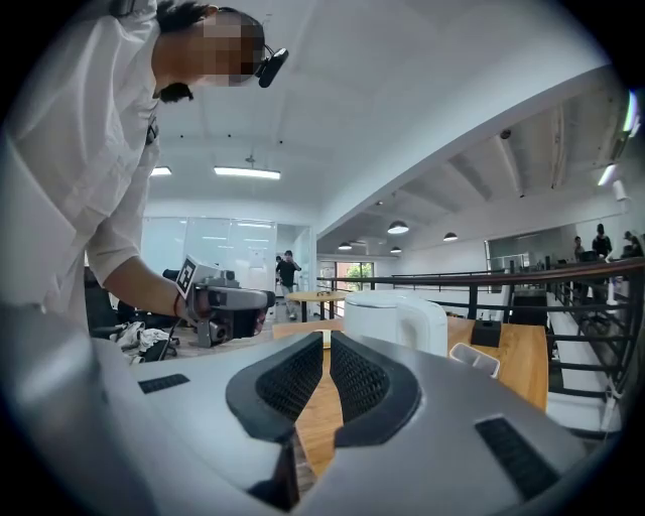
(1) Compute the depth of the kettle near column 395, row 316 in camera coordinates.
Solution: Maybe 0.19 meters.
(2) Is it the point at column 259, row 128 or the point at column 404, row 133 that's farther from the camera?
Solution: The point at column 259, row 128 lies farther out.
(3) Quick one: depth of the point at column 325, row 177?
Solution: About 3.96 meters from the camera.
